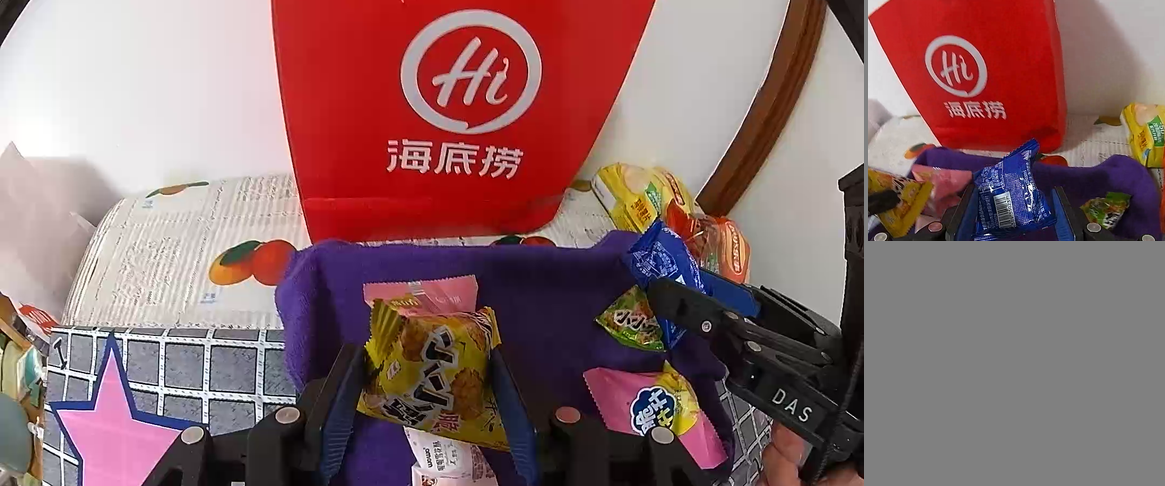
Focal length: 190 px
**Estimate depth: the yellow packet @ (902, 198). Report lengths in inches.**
5.7 inches

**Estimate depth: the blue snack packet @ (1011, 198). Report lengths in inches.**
4.2 inches

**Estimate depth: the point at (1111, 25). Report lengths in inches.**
9.4 inches

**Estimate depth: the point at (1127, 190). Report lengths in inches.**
7.0 inches

